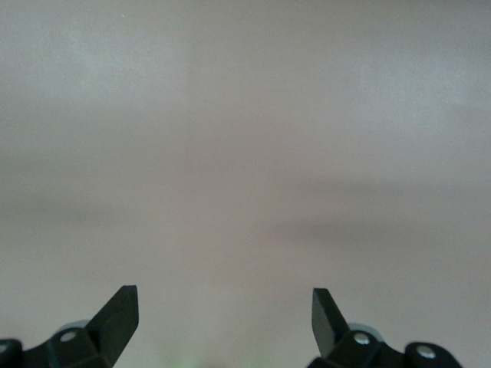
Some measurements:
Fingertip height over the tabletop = 39.0 cm.
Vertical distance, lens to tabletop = 53.4 cm.
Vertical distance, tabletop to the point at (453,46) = 0.0 cm.
